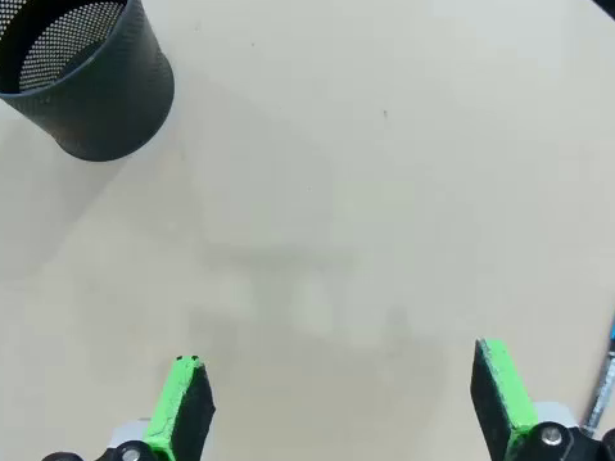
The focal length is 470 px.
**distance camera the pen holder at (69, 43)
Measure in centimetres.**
About 22.8 centimetres from the camera.

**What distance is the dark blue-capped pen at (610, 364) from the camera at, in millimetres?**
That's 259 millimetres.

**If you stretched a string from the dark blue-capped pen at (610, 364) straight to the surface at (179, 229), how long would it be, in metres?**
0.289 metres or so.

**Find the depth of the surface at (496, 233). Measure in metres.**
Approximately 0.263 metres.

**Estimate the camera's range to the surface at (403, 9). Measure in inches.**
Roughly 10.9 inches.

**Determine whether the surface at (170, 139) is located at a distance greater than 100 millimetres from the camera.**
yes

